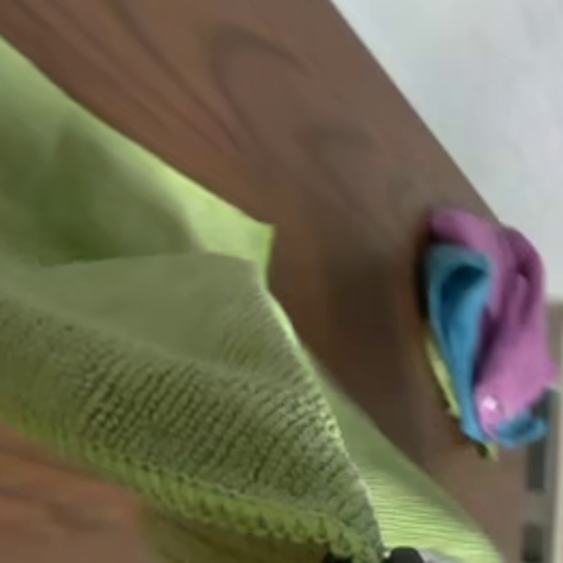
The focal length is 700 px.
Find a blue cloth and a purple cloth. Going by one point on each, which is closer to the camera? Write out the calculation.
Blue cloth: pixel (458, 269), depth ≈ 62.8 cm
Purple cloth: pixel (516, 372), depth ≈ 71.3 cm
Compare the depths: 62.8 < 71.3
Closer to the camera: blue cloth
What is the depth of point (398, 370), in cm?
60.5
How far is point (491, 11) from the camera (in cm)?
53.5
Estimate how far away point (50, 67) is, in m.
0.279
